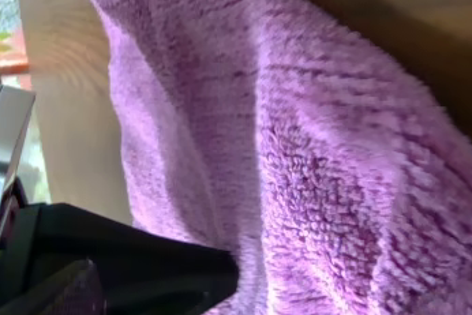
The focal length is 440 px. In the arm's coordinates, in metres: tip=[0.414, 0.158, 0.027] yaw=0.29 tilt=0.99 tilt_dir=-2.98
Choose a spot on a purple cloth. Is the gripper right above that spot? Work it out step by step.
Purple cloth: pixel (304, 167)
Going straight down, the gripper lands at: (330, 262)
Error right in the picture: about -0.013 m
Error up in the picture: about 0.020 m
Picture right, in the arm's axes = (cos(yaw), sin(yaw)) = (cos(0.29), sin(0.29)) = (0.958, 0.286)
Picture up, in the arm's axes = (-sin(yaw), cos(yaw)) = (-0.286, 0.958)
Move = error right * picture right + error up * picture up = -0.013 * (0.958, 0.286) + 0.020 * (-0.286, 0.958) = (-0.018, 0.015) m
Target = tip + move = (0.414, 0.158) + (-0.018, 0.015) = (0.396, 0.173) m
Length of the move = sqrt((-0.018)^2 + 0.015^2) = 0.023 m
Lined up (within 0.02 m)? 0.023 >= 0.02, so no
